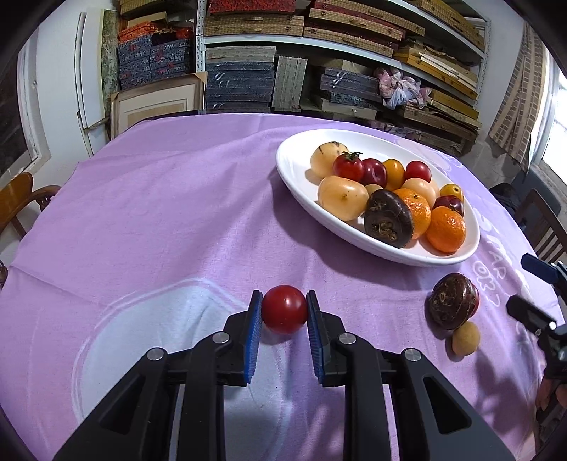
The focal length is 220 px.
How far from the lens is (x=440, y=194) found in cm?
21.8

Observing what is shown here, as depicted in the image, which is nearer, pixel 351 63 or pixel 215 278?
pixel 215 278

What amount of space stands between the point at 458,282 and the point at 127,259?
26.0cm

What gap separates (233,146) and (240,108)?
3.414ft

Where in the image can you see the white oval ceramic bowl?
(301, 184)

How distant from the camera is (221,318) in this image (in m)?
0.129

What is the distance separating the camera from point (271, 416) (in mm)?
91

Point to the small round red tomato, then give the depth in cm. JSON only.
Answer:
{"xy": [284, 309], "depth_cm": 10.6}

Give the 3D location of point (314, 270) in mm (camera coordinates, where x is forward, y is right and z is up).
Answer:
(163, 23, -22)

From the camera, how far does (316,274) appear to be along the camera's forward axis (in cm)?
16.1

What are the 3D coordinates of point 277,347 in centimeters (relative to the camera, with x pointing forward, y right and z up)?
(12.1, -0.4, -6.4)

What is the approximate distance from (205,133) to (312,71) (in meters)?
1.127

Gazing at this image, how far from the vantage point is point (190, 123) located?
389 mm

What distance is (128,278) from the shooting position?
0.137 metres

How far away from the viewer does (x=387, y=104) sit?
0.966 meters

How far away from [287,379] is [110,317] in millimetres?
128

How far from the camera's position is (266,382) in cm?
10.5

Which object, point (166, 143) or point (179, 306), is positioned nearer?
point (179, 306)

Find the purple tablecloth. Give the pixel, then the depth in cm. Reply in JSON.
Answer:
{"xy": [159, 220], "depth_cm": 18.1}

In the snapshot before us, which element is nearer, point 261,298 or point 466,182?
point 261,298
